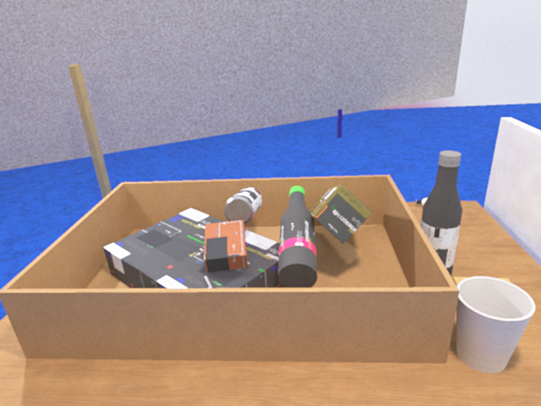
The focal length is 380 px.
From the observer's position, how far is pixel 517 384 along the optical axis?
481 mm

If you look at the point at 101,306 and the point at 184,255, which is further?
the point at 184,255

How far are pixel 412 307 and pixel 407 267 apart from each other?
0.652 ft

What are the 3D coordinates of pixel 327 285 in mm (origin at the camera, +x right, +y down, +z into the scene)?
(101, 146, 680)

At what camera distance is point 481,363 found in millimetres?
493

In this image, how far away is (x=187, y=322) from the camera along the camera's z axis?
1.696 ft

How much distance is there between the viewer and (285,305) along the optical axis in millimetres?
494

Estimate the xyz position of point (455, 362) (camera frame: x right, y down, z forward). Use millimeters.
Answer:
(249, 215, 517)

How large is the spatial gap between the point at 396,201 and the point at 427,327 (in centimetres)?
30.2

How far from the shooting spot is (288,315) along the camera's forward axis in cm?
50.0

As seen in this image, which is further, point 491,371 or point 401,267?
point 401,267

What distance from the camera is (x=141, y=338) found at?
535mm

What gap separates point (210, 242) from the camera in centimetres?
64.1

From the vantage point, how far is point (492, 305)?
52.6 cm

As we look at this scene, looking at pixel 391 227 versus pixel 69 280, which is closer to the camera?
pixel 69 280

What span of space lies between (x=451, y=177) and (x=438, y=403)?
319 millimetres

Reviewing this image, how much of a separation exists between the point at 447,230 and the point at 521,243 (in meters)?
0.317
